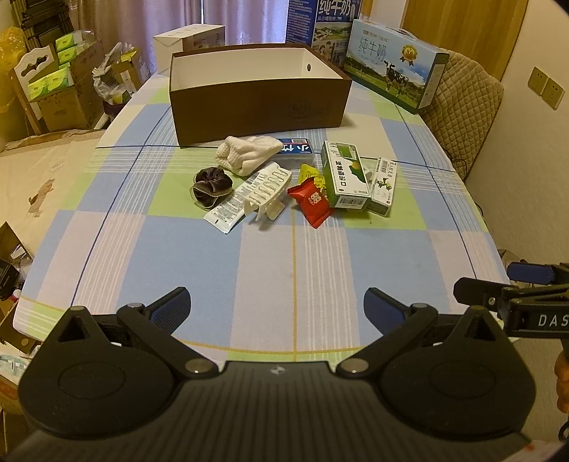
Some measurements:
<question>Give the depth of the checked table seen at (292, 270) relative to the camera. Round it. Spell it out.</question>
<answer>thirty-three centimetres</answer>
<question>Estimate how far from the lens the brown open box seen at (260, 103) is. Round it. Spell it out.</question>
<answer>forty-four centimetres</answer>
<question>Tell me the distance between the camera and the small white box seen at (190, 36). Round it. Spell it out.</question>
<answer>fifty-five centimetres</answer>
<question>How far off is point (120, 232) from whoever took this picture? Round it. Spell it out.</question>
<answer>thirty-four centimetres</answer>
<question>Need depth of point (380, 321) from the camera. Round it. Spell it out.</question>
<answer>eleven centimetres</answer>
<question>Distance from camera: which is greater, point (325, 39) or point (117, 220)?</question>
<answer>point (325, 39)</answer>
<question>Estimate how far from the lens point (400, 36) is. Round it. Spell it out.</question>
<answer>fifty-two centimetres</answer>
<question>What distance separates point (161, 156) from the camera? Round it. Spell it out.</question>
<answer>forty-four centimetres</answer>
